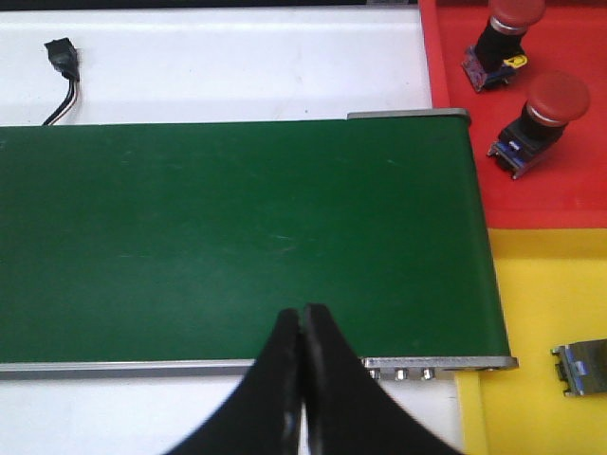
Q1. Would the fingers be to the left of the yellow tray seen at (517, 412) in this picture?
A1. yes

Q2. Is the red tray seen at (561, 193) more than 70 cm from the gripper's fingertips in a straight line?
A2. no

Q3. Does a forward translation of 7 cm leave the gripper's fingertips short of the point level with the yellow tray seen at (517, 412)?
A3. yes

